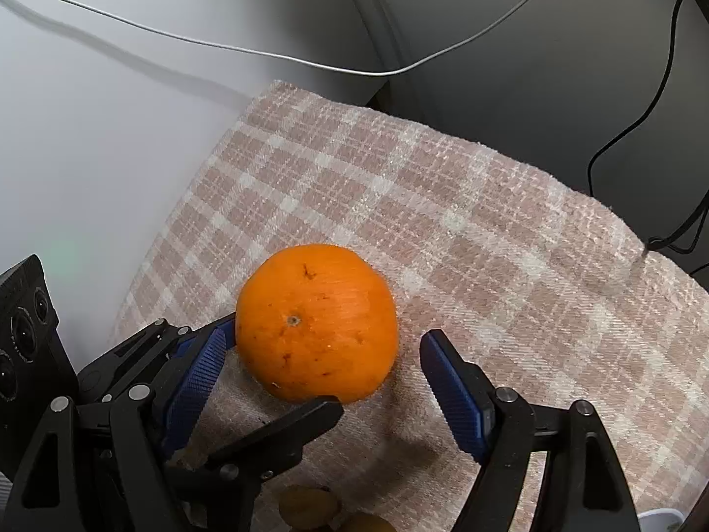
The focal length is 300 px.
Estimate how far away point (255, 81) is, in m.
0.251
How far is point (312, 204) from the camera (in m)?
0.190
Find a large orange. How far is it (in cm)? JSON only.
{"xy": [316, 322], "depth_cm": 10.7}
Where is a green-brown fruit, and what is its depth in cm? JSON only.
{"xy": [306, 508], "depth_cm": 10.9}
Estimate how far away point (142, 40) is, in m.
0.159
